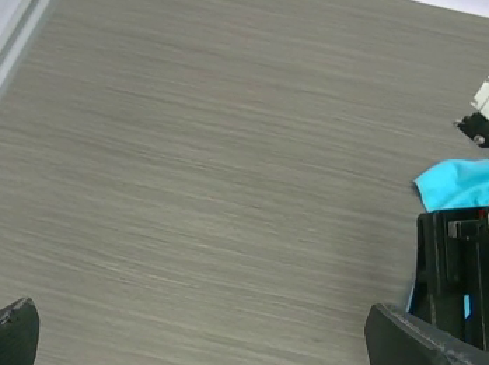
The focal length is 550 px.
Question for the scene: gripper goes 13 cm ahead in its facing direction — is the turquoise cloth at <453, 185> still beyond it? Yes.
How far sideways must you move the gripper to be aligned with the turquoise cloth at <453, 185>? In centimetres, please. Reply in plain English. The lateral shift required before the jaws line up with the turquoise cloth at <453, 185> is 22.6 cm right.
